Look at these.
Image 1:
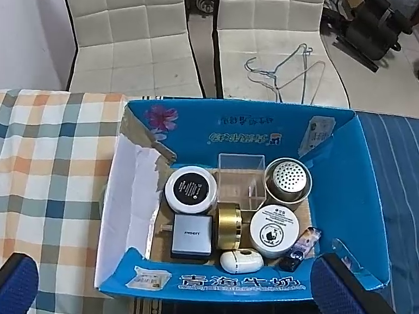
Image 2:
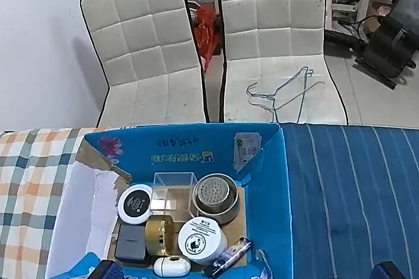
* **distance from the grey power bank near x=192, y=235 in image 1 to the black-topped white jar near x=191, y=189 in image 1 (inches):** 2.8
